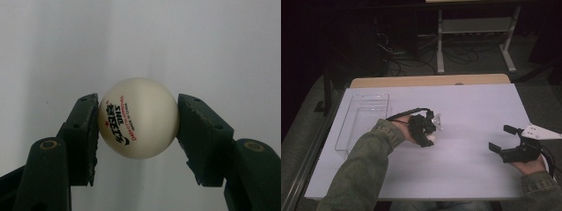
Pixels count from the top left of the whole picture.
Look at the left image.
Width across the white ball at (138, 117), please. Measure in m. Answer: ~0.034 meters
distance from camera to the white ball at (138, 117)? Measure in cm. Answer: ~7.9 centimeters
